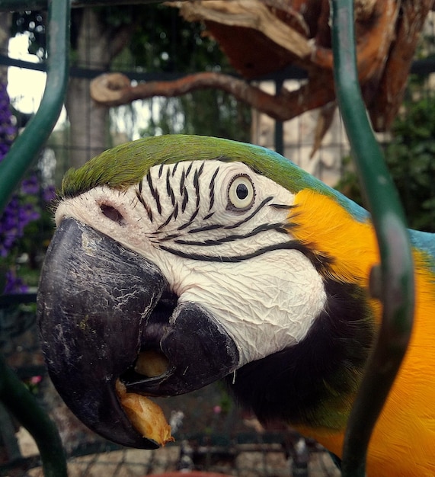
### Depth of the food piece in beak located at (145, 415) from the viewer, in cm? Answer in a sentence.
In this image, the depth of the food piece in beak located at (145, 415) is roughly 24cm.

### How far from the camera would you say pixel (62, 357) is, in cm? Answer in a sentence.
Pixel (62, 357) lies at roughly 22cm from the camera.

### Let me know the depth of pixel (305, 405). In cm, please. Answer in a sentence.
Pixel (305, 405) is at a depth of 26cm.

### How far is pixel (225, 316) away from the food piece in beak located at (145, 415), in cm? Answer in a sentence.
The direct distance between pixel (225, 316) and the food piece in beak located at (145, 415) works out to 5cm.

### Next, the distance between pixel (305, 405) and pixel (316, 377). In cm, please. Answer in a sentence.
The distance of pixel (305, 405) from pixel (316, 377) is about 2cm.

